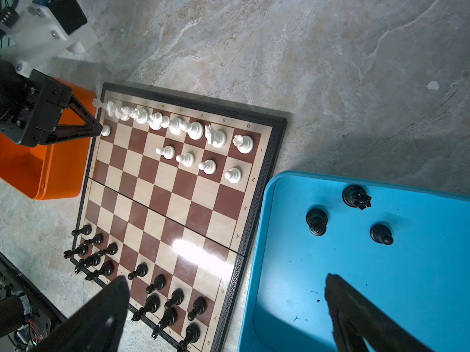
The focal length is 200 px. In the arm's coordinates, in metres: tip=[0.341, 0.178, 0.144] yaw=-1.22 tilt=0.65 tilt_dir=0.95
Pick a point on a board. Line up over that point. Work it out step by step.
Board: pixel (177, 218)
Where the gripper would land: (262, 239)
Error right in the picture ≈ -0.116 m
Error up in the picture ≈ 0.006 m
Picture right, in the arm's axes = (cos(yaw), sin(yaw)) = (cos(-1.22), sin(-1.22)) = (0.344, -0.939)
Picture up, in the arm's axes = (-sin(yaw), cos(yaw)) = (0.939, 0.344)
Move = error right * picture right + error up * picture up = -0.116 * (0.344, -0.939) + 0.006 * (0.939, 0.344) = (-0.034, 0.111) m
Goal = tip + move = (0.341, 0.178) + (-0.034, 0.111) = (0.307, 0.289) m
Distance to move = sqrt((-0.034)^2 + 0.111^2) = 0.116 m
Lined up already (within 0.02 m)? 0.116 >= 0.02, so no
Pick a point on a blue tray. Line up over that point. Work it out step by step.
Blue tray: pixel (430, 279)
Where the gripper would land: (262, 239)
Error right in the picture ≈ 0.130 m
Error up in the picture ≈ -0.029 m
Picture right, in the arm's axes = (cos(yaw), sin(yaw)) = (cos(-1.22), sin(-1.22)) = (0.344, -0.939)
Picture up, in the arm's axes = (-sin(yaw), cos(yaw)) = (0.939, 0.344)
Move = error right * picture right + error up * picture up = 0.130 * (0.344, -0.939) + (-0.029) * (0.939, 0.344) = (0.017, -0.132) m
Goal = tip + move = (0.341, 0.178) + (0.017, -0.132) = (0.358, 0.046) m
Distance to move = sqrt(0.017^2 + (-0.132)^2) = 0.133 m
Lined up already (within 0.02 m)? 0.133 >= 0.02, so no
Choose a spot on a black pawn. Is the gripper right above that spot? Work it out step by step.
Black pawn: pixel (159, 281)
Where the gripper would land: (262, 239)
Error right in the picture ≈ -0.140 m
Error up in the picture ≈ -0.070 m
Picture right, in the arm's axes = (cos(yaw), sin(yaw)) = (cos(-1.22), sin(-1.22)) = (0.344, -0.939)
Picture up, in the arm's axes = (-sin(yaw), cos(yaw)) = (0.939, 0.344)
Move = error right * picture right + error up * picture up = -0.140 * (0.344, -0.939) + (-0.070) * (0.939, 0.344) = (-0.114, 0.107) m
Goal = tip + move = (0.341, 0.178) + (-0.114, 0.107) = (0.227, 0.285) m
Distance to move = sqrt((-0.114)^2 + 0.107^2) = 0.156 m
Lined up (within 0.02 m)? 0.156 >= 0.02, so no
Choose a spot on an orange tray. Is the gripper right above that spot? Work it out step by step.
Orange tray: pixel (44, 170)
Where the gripper would land: (262, 239)
Error right in the picture ≈ -0.332 m
Error up in the picture ≈ 0.067 m
Picture right, in the arm's axes = (cos(yaw), sin(yaw)) = (cos(-1.22), sin(-1.22)) = (0.344, -0.939)
Picture up, in the arm's axes = (-sin(yaw), cos(yaw)) = (0.939, 0.344)
Move = error right * picture right + error up * picture up = -0.332 * (0.344, -0.939) + 0.067 * (0.939, 0.344) = (-0.051, 0.335) m
Goal = tip + move = (0.341, 0.178) + (-0.051, 0.335) = (0.290, 0.513) m
Distance to move = sqrt((-0.051)^2 + 0.335^2) = 0.339 m
Lined up (within 0.02 m)? 0.339 >= 0.02, so no
